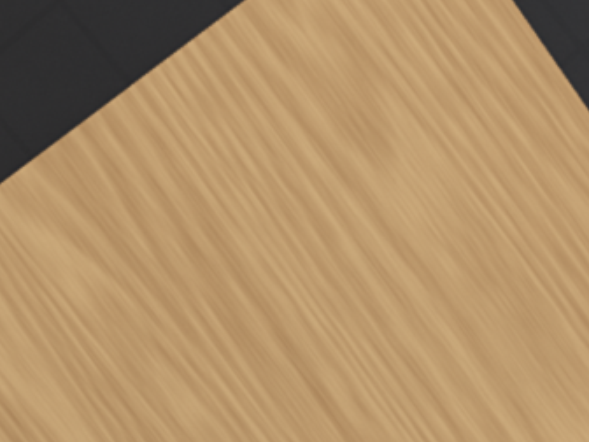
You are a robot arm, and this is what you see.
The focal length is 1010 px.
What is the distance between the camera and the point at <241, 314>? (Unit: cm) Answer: About 20.5 cm from the camera.
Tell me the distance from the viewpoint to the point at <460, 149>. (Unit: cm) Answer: About 20.4 cm from the camera.
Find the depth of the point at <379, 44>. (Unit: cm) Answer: Maybe 20.3 cm.
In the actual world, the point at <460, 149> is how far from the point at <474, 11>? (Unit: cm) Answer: Roughly 2.7 cm.
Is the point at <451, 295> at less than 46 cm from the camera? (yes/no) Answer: yes
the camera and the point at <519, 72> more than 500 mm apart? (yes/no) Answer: no
